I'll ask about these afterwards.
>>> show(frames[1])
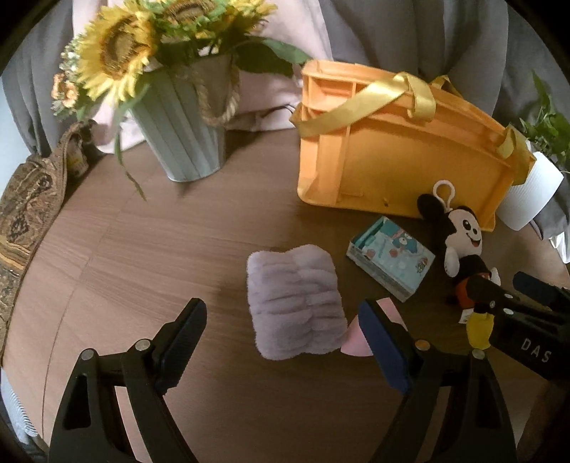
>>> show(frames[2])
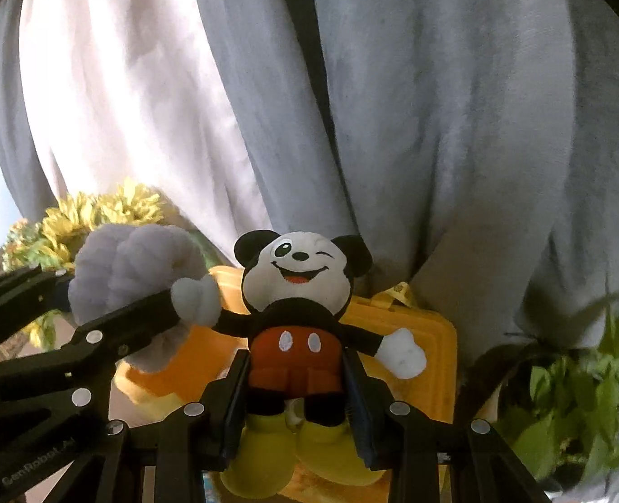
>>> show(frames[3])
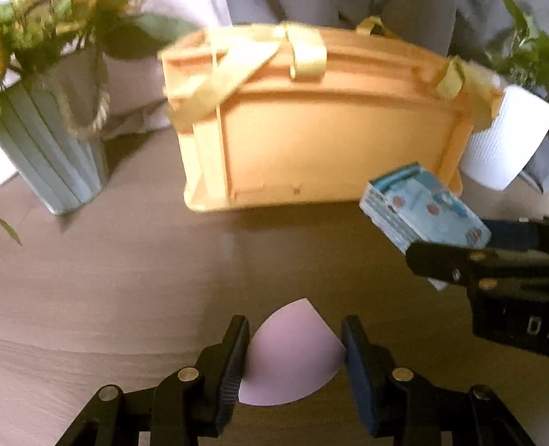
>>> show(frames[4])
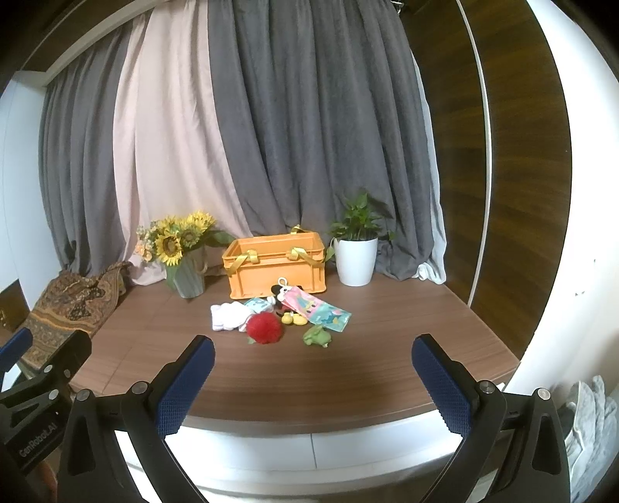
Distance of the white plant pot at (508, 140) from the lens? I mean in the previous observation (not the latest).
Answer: 9.5 inches
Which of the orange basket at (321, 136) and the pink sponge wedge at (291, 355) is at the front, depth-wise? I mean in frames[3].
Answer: The pink sponge wedge
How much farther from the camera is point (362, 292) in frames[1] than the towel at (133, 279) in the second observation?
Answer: 3.0 inches
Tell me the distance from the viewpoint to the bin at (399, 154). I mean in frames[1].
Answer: 6.9 inches
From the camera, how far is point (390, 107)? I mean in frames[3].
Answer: 7.6 inches
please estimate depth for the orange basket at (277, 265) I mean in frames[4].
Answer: 26.4 inches
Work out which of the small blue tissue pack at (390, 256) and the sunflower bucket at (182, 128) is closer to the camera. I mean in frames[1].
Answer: The small blue tissue pack
